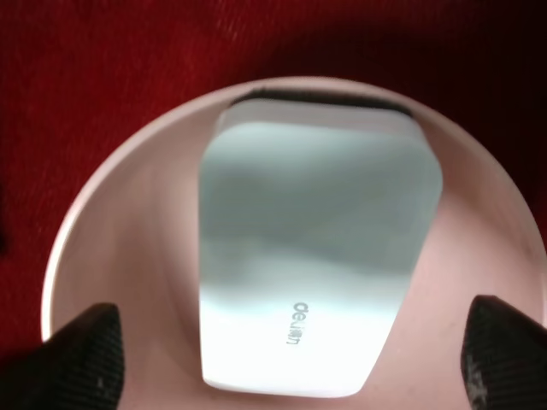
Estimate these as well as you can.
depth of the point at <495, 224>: 171 mm
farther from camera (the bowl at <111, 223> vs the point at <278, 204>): the bowl at <111, 223>
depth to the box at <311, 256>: 155 mm
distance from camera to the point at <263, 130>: 135 mm
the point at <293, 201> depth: 145 mm
